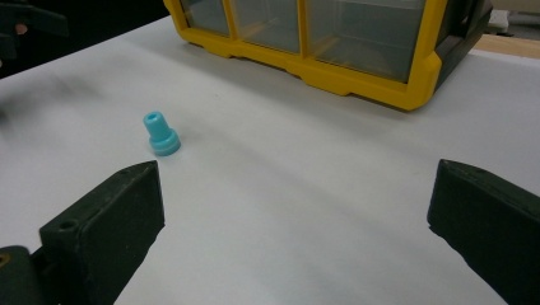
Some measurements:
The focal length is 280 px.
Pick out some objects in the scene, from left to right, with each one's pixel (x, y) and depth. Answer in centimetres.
1. turquoise plastic plug: [164, 141]; 25.1 cm
2. yellow storage organizer box: [396, 54]; 23.3 cm

